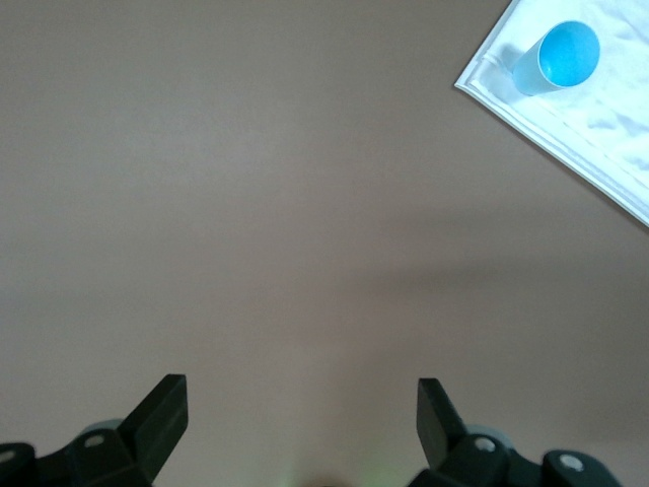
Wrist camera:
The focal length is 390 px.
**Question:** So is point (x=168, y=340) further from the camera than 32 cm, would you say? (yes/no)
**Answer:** Yes.

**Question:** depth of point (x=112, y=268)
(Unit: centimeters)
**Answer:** 58.5 cm or so.

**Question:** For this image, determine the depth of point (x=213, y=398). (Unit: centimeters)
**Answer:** 62.1 cm.

